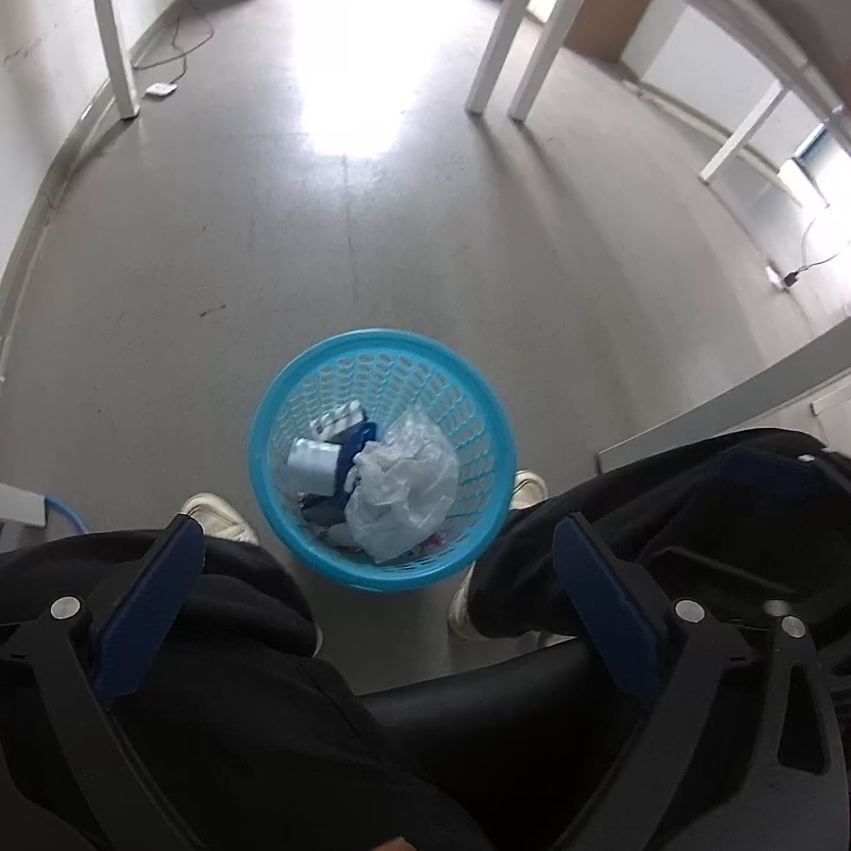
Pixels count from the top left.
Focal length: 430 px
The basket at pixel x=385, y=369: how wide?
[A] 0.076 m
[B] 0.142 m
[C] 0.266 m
[C] 0.266 m

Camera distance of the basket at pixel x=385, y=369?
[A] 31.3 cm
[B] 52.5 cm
[B] 52.5 cm

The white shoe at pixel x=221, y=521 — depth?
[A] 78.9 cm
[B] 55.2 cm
[B] 55.2 cm

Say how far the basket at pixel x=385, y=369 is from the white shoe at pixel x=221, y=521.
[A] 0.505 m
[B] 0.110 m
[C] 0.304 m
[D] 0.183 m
[C] 0.304 m

